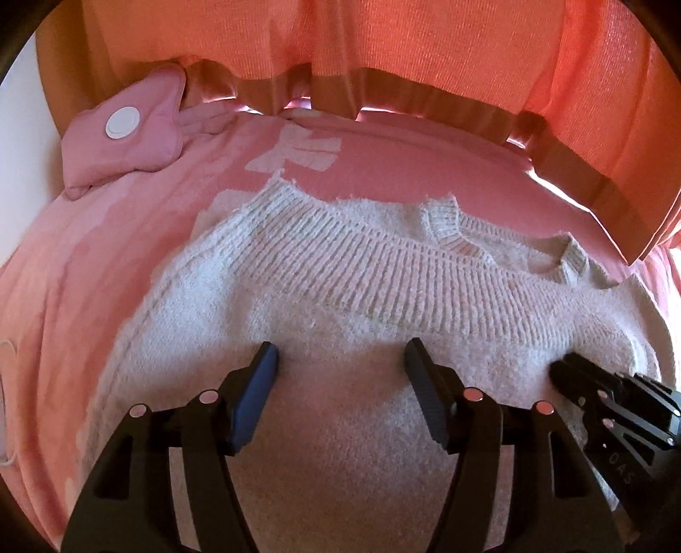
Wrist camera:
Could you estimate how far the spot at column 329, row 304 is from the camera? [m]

0.133 metres

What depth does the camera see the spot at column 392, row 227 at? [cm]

18.4 centimetres

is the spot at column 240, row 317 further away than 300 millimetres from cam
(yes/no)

No

